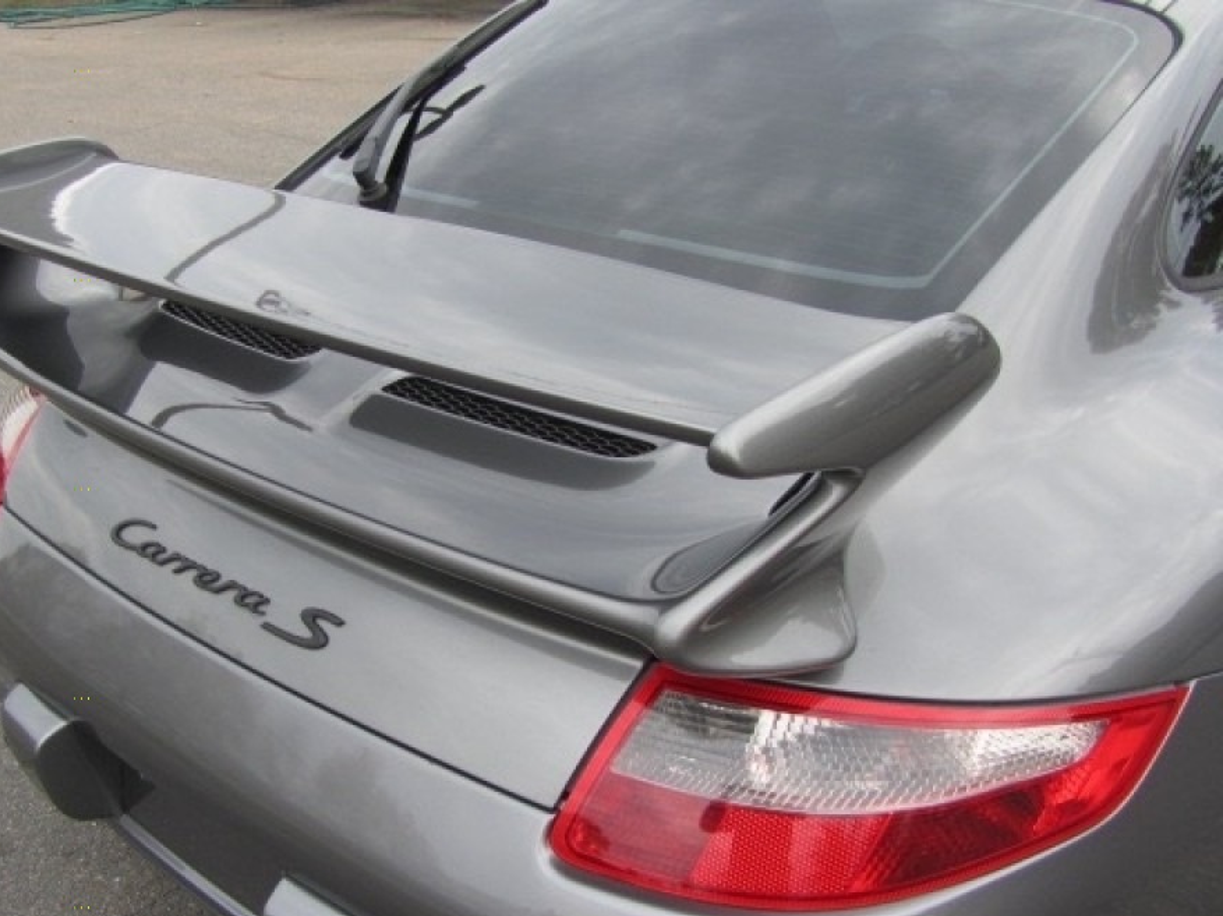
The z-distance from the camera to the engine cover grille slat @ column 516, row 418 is 5.5 feet.
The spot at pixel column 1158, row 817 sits 5.1 feet from the camera.
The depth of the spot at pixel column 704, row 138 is 6.5 feet.
